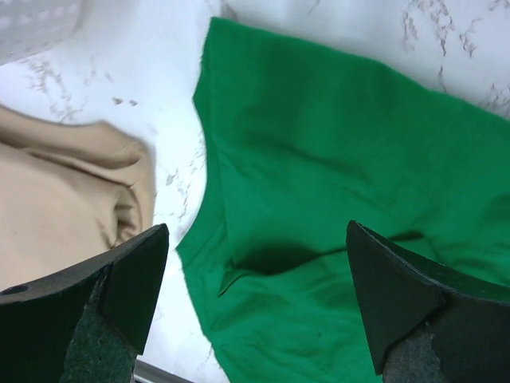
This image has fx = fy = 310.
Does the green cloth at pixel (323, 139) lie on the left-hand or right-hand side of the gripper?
That's right.
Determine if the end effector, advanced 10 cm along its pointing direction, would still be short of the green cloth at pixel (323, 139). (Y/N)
N
